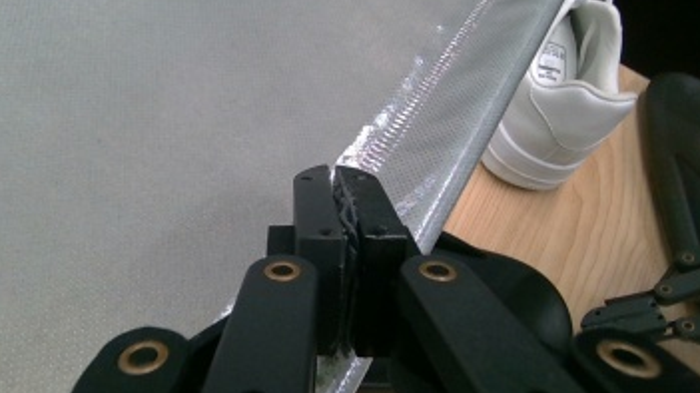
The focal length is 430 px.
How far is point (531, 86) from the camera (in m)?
0.32
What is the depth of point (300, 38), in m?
0.15
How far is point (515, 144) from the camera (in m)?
0.34
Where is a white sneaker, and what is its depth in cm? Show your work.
Position in the image: (569, 106)
Edges: (526, 187), (619, 15)
Size in the image = sqrt((619 - 526)^2 + (187 - 15)^2) = 196 px
Physical size: about 14.4 cm
Distance from the camera = focal length * physical size / size in the image = 430 * 14.4 / 196 = 31.6 cm
